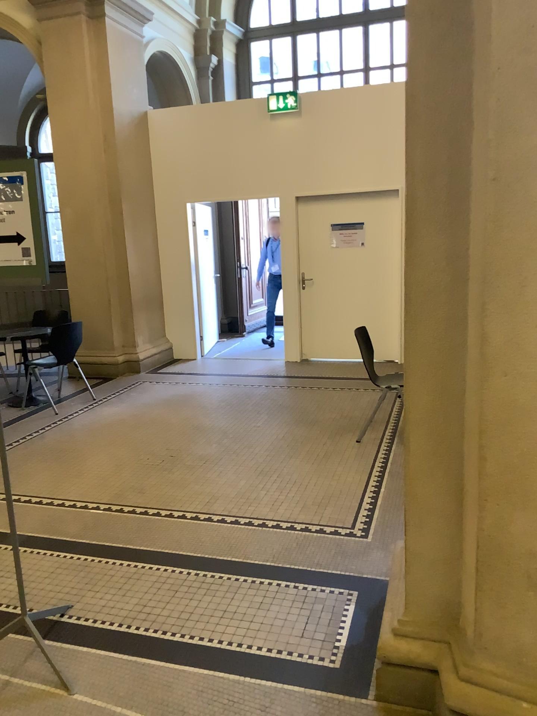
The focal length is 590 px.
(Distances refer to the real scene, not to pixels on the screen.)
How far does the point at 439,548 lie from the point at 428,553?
4 cm

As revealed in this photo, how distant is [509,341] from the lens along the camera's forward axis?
4.94 ft

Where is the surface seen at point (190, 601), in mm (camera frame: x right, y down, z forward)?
(-332, 1082, 2559)

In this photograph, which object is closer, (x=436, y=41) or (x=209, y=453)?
(x=436, y=41)

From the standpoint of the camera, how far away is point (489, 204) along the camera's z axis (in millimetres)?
1521

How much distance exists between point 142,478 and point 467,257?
2.89 metres

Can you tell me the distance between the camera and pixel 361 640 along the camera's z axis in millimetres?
2262

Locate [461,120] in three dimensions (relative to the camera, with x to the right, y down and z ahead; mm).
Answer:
(537, -635, 1643)

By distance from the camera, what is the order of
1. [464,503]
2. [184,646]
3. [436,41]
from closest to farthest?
[436,41] < [464,503] < [184,646]

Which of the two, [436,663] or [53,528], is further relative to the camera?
[53,528]

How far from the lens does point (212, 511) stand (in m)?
3.40

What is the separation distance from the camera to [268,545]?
2990mm

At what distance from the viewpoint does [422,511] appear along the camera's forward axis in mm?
1908

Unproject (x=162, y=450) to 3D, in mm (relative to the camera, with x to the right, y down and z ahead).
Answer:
(-783, 747, 4430)

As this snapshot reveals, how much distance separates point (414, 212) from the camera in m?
1.73

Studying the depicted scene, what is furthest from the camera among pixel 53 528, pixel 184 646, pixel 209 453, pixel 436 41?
pixel 209 453

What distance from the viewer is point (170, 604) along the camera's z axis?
2.55m

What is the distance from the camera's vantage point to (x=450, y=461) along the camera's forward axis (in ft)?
6.06

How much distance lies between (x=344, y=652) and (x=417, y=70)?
1975mm

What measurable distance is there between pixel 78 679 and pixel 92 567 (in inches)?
29.5

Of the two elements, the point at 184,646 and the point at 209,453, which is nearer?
the point at 184,646

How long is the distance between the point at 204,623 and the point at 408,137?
1.97 meters

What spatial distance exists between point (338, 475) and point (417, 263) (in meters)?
2.32
